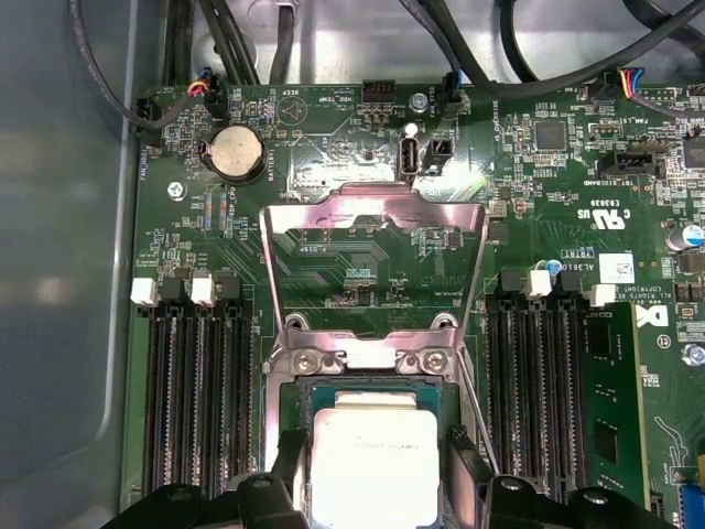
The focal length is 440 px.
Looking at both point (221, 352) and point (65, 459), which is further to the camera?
point (221, 352)

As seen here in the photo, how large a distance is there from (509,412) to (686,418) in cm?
6.6

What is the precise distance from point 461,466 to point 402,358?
4.1 centimetres

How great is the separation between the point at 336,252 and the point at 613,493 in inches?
4.34

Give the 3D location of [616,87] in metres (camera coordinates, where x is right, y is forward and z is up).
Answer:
(0.099, 0.161, 0.068)

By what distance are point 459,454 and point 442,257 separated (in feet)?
0.229

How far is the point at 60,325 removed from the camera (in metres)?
0.129

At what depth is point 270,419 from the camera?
0.517ft

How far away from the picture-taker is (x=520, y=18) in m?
0.192

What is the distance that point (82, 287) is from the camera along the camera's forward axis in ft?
0.458

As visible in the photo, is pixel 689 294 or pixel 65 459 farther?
pixel 689 294

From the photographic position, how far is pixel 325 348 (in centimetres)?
15.7

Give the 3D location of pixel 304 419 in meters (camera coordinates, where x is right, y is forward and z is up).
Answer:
(-0.016, 0.155, -0.053)

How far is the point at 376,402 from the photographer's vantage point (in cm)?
15.3

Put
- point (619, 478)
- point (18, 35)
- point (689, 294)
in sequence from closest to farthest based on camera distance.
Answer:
point (18, 35) → point (619, 478) → point (689, 294)

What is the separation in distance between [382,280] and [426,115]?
6.8cm

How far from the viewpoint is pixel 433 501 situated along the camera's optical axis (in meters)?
0.150

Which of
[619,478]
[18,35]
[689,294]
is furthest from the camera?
[689,294]

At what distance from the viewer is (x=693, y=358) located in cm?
16.1

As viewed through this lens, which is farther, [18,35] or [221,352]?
[221,352]

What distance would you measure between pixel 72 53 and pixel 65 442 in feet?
0.393

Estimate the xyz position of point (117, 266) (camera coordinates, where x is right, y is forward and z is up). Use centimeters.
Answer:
(-8.6, 16.0, 0.1)

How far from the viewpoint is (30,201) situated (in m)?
0.117
